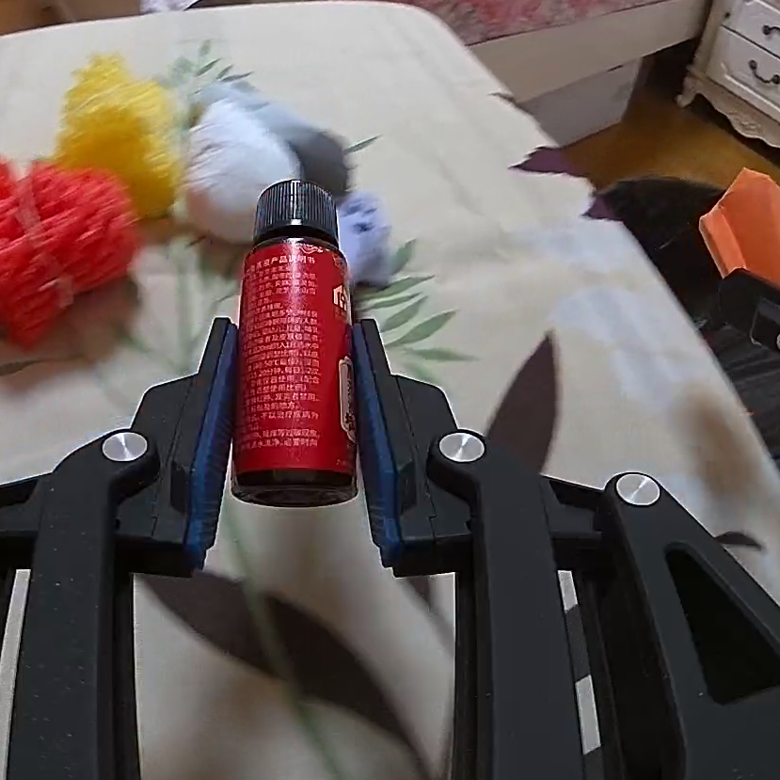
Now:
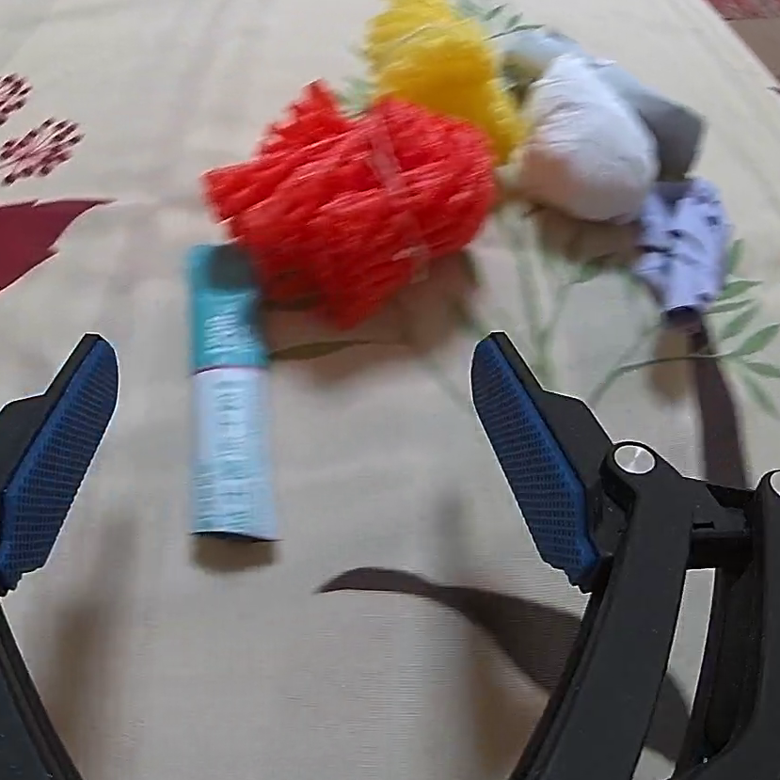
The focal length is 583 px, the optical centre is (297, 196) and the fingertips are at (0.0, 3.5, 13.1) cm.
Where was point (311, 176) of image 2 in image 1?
out of view
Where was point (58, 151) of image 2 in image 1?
out of view
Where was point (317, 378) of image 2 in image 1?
[9, 390]
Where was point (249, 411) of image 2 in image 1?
out of view
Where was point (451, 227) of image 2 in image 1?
[84, 260]
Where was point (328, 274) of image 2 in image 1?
out of view
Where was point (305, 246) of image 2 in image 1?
out of view
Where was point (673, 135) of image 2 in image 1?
[321, 157]
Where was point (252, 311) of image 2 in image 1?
out of view
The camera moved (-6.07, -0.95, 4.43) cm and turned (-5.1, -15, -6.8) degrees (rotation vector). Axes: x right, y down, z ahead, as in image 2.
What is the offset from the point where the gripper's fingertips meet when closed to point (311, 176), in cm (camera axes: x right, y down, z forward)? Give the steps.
Match in image 1: out of view, so can't triangulate
Depth ~ 14.8 cm
Right of the camera = (x - centre x) * depth / focal length = (311 - 297) * 14.8 / 583 = 0.4 cm
Down from the camera = (y - centre y) * depth / focal length = (176 - 196) * 14.8 / 583 = -0.5 cm
From the fingertips = (right, down, depth) - fingertips = (0.4, -0.5, 14.8) - (0.0, 3.5, 13.1) = (0.4, -4.0, 1.7) cm
Between the fingers? no
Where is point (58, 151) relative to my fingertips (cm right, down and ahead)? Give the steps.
Match in image 1: out of view, so can't triangulate
Depth ~ 23.4 cm
Right of the camera ~ -10.2 cm
Down from the camera ~ -1.9 cm
From the fingertips = (right, down, depth) - fingertips = (-10.2, -1.9, 23.4) - (0.0, 3.5, 13.1) = (-10.2, -5.4, 10.3) cm
Between the fingers? no
